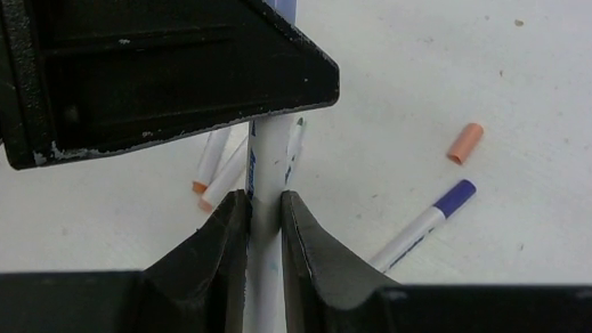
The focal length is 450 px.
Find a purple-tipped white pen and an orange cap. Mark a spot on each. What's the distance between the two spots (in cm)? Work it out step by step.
Purple-tipped white pen: pixel (461, 192), depth ~ 31.2 cm
Orange cap: pixel (467, 140), depth ~ 32.3 cm
Offset across the image ~ 3.7 cm
Depth offset = 32.3 - 31.2 = 1.1 cm
Total distance = sqrt(offset across the image**2 + depth offset**2) = sqrt(3.7**2 + 1.1**2) = 3.9 cm
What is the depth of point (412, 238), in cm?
30.9
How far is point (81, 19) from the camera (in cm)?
9.8
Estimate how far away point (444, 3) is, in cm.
37.0
